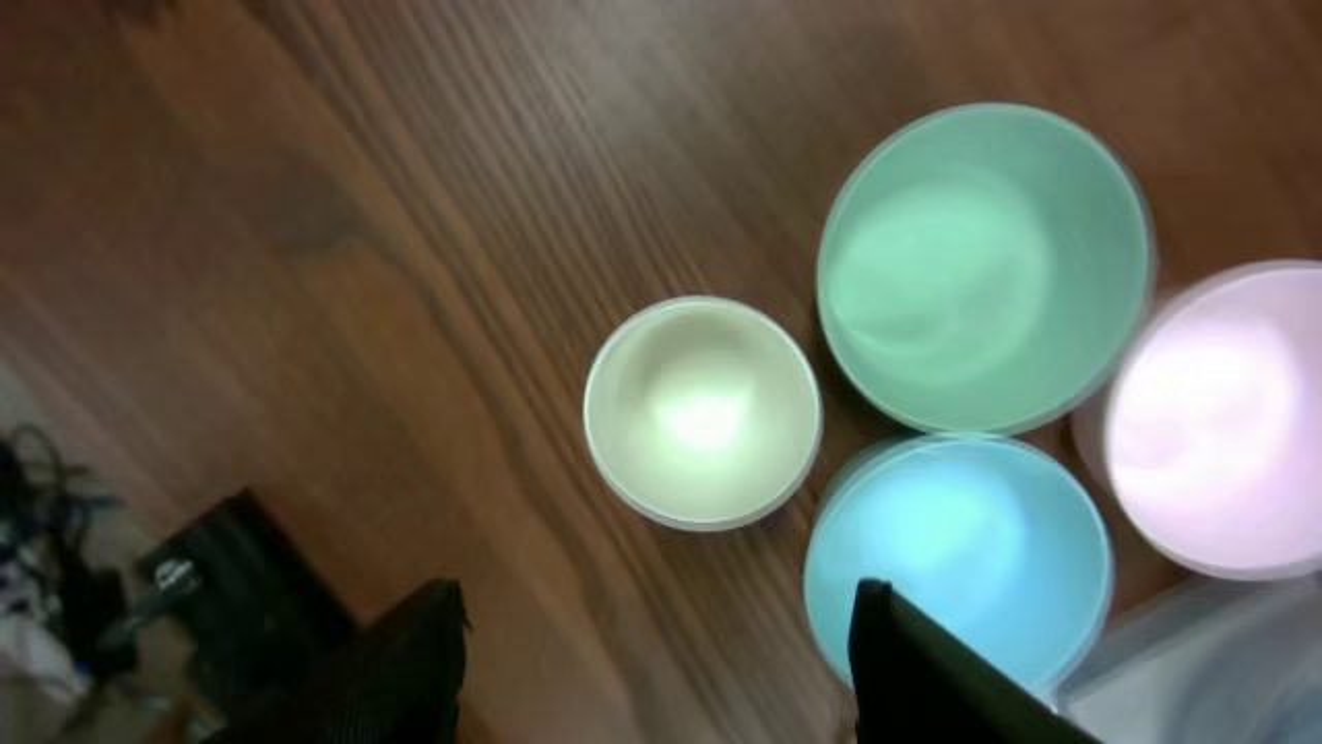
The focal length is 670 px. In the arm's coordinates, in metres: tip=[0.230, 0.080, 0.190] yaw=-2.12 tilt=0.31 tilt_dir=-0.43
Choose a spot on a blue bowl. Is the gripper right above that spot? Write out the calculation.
Blue bowl: pixel (961, 519)
Where the gripper would land: (677, 384)
Offset right in the image: about 0.130 m
Offset up in the image: about -0.060 m
Image right, in the arm's axes = (cos(yaw), sin(yaw)) = (cos(-2.12), sin(-2.12)) = (-0.522, -0.853)
Image up, in the arm's axes = (-sin(yaw), cos(yaw)) = (0.853, -0.522)
Move = offset right * image right + offset up * image up = 0.130 * (-0.522, -0.853) + (-0.060) * (0.853, -0.522) = (-0.119, -0.080) m
Target = tip + move = (0.230, 0.080) + (-0.119, -0.080) = (0.111, 0.000) m
Distance to move = sqrt((-0.119)^2 + (-0.080)^2) = 0.143 m
Lined up (within 0.02 m)? 0.143 >= 0.02, so no
